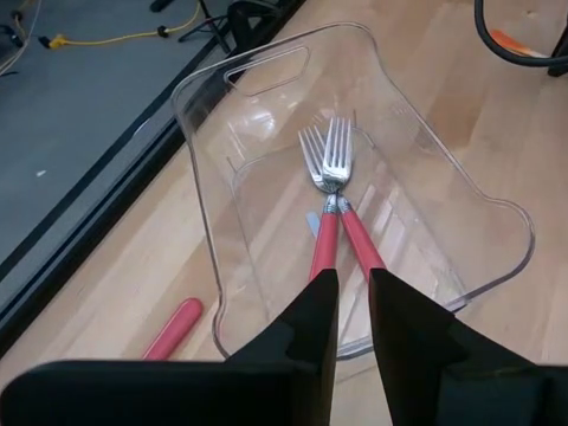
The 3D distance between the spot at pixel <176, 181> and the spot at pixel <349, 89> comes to 21 centimeters.
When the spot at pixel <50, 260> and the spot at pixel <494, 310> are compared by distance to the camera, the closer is the spot at pixel <494, 310>.
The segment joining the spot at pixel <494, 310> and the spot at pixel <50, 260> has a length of 38 centimeters.
